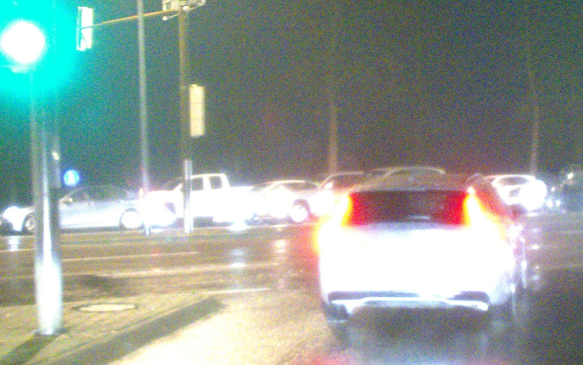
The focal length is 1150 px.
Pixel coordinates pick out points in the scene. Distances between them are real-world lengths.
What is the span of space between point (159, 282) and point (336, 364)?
23.5 ft

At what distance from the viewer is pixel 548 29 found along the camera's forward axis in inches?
2037

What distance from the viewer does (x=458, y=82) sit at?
60.2 m

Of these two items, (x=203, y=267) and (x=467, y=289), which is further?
(x=203, y=267)

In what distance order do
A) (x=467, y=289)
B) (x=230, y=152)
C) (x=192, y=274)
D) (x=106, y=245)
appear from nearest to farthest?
(x=467, y=289)
(x=192, y=274)
(x=106, y=245)
(x=230, y=152)

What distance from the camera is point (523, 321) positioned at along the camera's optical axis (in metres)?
11.0

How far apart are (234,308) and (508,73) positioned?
131 ft

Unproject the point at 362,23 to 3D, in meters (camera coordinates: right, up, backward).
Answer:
(3.02, 6.70, -48.81)

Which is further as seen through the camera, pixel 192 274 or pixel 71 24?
pixel 192 274

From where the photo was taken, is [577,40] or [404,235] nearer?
[404,235]

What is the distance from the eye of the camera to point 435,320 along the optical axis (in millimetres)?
9989

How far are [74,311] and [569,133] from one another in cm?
5363

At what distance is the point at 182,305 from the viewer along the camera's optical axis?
12.3 meters

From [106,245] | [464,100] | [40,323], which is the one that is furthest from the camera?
[464,100]

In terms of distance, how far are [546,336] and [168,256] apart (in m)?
11.3

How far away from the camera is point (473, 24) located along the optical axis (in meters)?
60.3

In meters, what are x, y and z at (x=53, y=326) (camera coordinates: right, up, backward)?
(-2.02, -1.21, -9.80)

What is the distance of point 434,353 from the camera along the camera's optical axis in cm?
980

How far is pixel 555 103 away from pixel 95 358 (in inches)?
1809

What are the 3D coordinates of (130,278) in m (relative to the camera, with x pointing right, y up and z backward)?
(-2.37, -1.40, -16.96)

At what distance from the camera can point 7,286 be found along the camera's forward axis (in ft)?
52.4

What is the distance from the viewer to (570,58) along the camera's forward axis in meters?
51.8

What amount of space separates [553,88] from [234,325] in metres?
42.7
